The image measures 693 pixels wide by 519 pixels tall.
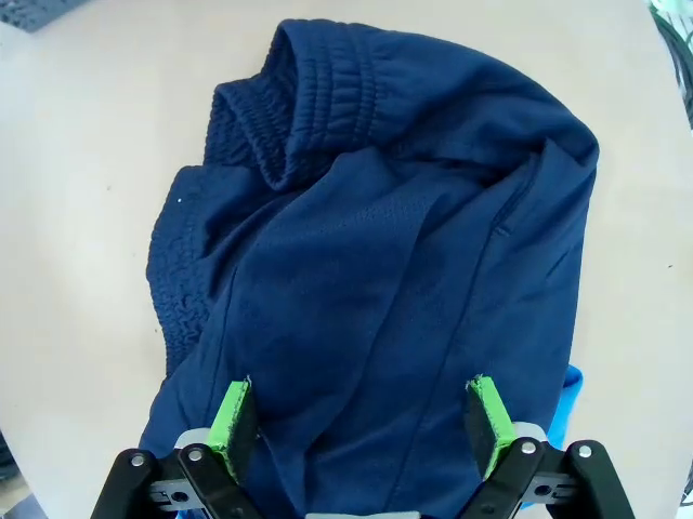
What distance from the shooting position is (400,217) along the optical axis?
135 millimetres

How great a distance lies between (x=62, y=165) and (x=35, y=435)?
0.211 metres

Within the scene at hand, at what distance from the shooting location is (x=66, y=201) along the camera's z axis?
0.200 meters

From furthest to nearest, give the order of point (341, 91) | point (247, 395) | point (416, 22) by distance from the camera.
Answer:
point (416, 22) > point (341, 91) > point (247, 395)

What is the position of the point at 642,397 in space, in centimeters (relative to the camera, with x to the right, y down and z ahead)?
(20.8, 9.6, 20.9)

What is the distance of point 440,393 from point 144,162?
0.192 meters

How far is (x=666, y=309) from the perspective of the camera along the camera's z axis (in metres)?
0.203

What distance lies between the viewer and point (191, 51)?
191mm

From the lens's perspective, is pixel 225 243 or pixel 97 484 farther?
pixel 97 484

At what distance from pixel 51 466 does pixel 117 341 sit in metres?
0.156

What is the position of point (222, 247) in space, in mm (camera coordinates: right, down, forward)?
(-52, -6, 158)

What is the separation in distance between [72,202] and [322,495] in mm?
215

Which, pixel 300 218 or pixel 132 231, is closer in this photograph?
pixel 300 218

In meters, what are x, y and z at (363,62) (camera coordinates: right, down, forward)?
(0.006, -0.083, 0.149)

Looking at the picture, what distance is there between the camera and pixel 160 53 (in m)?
0.191

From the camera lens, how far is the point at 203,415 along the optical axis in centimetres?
13.4

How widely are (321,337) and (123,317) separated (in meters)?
0.144

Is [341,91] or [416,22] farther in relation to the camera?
[416,22]

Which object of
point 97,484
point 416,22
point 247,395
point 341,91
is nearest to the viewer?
point 247,395

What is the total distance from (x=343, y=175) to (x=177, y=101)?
0.402 feet

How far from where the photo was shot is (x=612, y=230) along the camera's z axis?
19.9 centimetres

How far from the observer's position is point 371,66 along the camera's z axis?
0.150 m

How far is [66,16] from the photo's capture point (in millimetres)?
186
